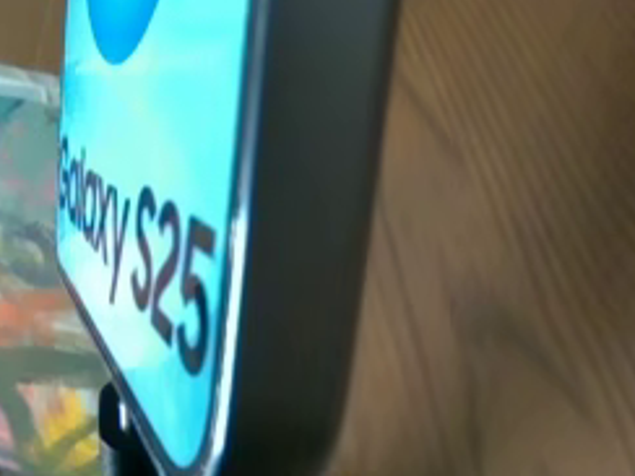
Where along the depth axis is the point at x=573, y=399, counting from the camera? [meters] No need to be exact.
0.33 m

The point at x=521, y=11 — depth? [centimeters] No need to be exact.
41 cm

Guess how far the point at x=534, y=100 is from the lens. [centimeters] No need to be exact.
39 cm

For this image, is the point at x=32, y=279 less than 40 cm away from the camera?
No

